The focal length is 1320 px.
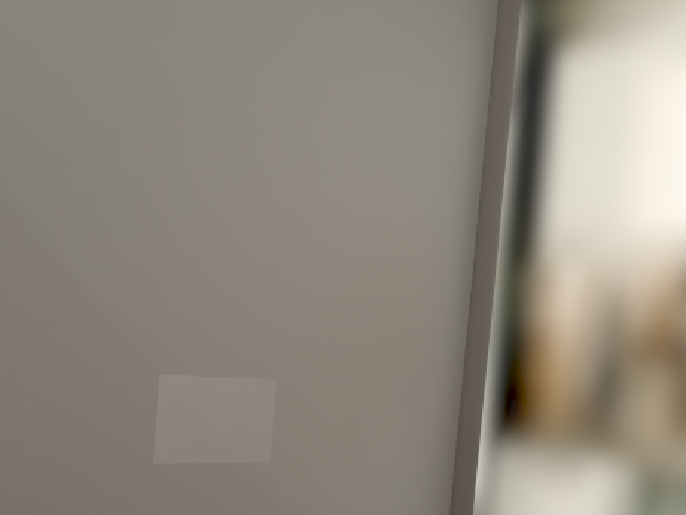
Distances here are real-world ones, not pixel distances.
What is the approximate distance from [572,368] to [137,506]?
160cm

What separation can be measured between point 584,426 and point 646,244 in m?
0.68

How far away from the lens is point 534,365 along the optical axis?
4.86 meters

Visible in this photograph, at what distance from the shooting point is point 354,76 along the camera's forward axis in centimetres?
488

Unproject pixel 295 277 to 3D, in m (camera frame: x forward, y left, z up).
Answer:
(4.72, 0.17, -0.07)

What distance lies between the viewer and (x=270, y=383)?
4.66 metres

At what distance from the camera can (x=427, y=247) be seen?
16.7 ft

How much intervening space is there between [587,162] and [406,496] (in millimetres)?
1436

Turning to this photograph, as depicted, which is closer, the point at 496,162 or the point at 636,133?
the point at 636,133

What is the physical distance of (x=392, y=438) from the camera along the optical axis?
499cm

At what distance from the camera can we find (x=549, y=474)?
15.5ft

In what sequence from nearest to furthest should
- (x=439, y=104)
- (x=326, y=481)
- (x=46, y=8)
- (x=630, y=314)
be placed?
(x=46, y=8) → (x=630, y=314) → (x=326, y=481) → (x=439, y=104)

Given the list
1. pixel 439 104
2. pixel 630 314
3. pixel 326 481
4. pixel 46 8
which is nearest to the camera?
pixel 46 8

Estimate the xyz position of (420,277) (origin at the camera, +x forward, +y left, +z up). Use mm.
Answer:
(5065, -298, -78)

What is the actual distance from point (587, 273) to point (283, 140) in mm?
1179

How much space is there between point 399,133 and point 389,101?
0.40 feet

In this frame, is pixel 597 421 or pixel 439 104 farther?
pixel 439 104

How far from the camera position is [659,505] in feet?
14.1

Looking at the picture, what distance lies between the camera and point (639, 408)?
174 inches

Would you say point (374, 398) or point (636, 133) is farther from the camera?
point (374, 398)

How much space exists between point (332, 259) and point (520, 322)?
754 mm

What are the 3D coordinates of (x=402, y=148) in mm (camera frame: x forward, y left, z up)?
(5009, -226, 411)

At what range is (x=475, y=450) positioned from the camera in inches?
200
